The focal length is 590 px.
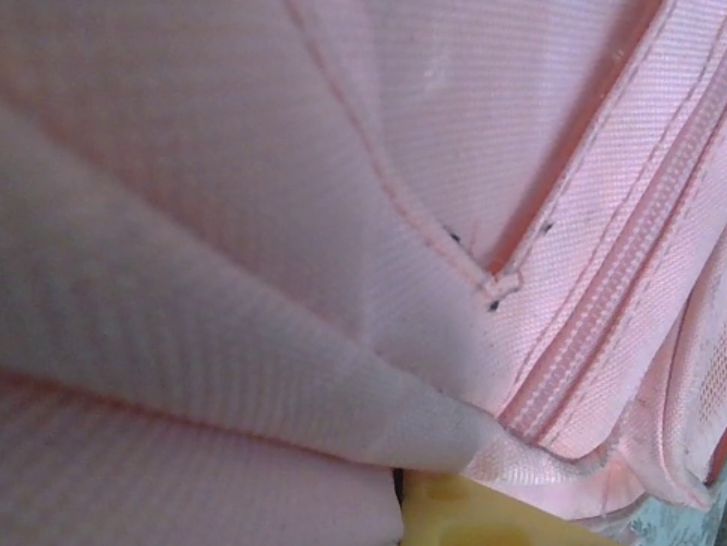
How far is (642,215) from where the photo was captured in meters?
0.104

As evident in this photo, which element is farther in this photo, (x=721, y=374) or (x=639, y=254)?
(x=721, y=374)

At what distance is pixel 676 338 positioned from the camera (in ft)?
0.435

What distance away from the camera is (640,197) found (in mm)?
104

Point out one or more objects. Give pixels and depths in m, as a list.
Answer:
- closed zip [630,276]: 0.107 m

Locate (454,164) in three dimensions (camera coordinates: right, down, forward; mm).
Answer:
(12, -14, 77)

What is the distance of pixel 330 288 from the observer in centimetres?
6.7

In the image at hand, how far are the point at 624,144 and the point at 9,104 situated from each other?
87 mm

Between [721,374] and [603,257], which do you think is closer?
[603,257]

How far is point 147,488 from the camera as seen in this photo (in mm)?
52

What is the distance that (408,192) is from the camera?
0.236 ft

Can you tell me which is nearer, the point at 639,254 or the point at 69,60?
the point at 69,60

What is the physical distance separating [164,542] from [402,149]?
4.8cm

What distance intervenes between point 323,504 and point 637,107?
0.077 m

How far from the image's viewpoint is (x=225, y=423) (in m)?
0.060

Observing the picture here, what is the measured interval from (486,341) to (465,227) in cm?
2.1

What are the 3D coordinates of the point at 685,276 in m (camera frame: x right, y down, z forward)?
(0.066, 0.001, 0.119)

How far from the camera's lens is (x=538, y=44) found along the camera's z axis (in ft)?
0.259
